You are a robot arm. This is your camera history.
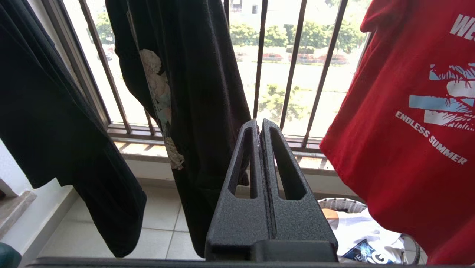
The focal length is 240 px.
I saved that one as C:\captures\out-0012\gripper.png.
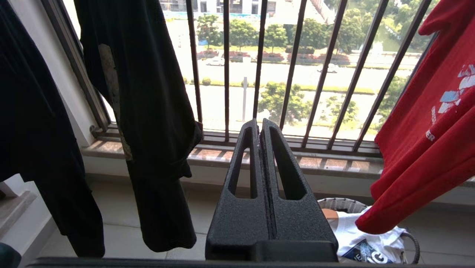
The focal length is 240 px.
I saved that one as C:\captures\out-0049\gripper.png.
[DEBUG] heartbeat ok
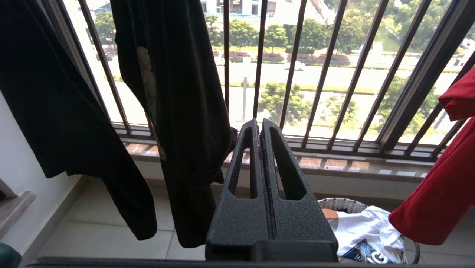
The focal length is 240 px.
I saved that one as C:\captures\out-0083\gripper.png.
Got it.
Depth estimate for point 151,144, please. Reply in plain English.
The z-distance from the camera to point 151,144 is 1.27 meters.
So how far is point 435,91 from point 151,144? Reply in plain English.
The straight-line distance between point 435,91 and point 151,144 is 1.33 meters.
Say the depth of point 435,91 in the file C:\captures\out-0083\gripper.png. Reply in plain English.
Point 435,91 in the file C:\captures\out-0083\gripper.png sits 0.99 meters from the camera.
